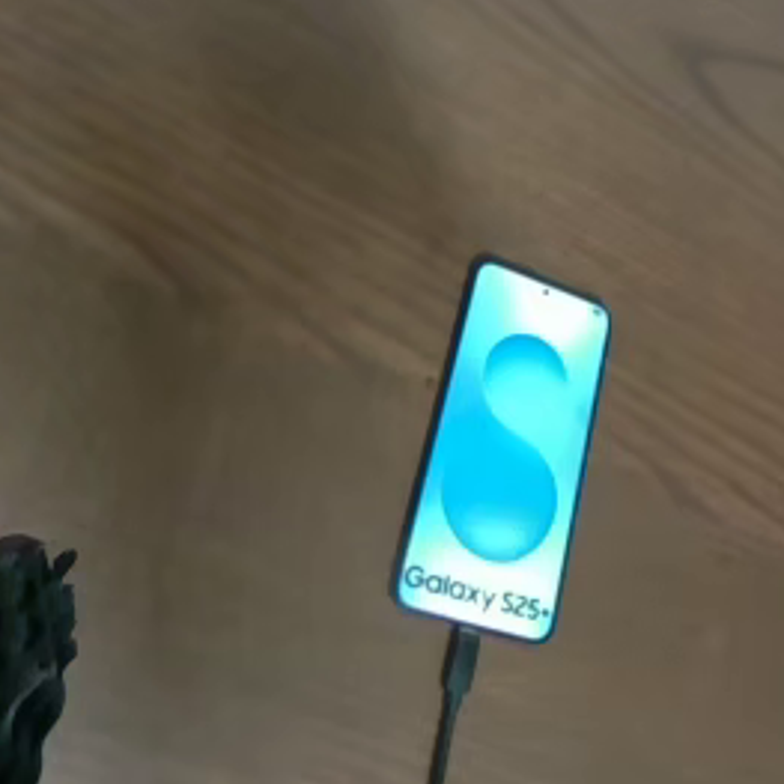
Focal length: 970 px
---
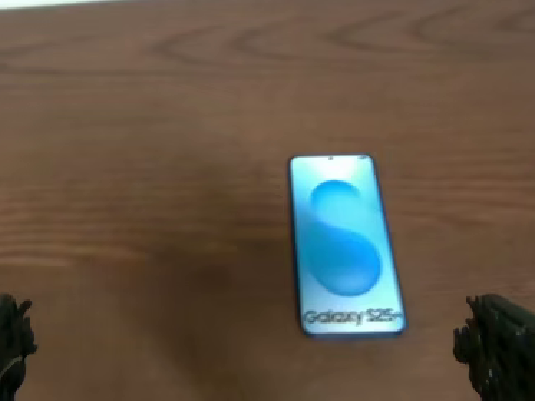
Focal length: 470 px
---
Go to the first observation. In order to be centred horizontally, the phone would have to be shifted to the left.
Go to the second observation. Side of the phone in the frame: right.
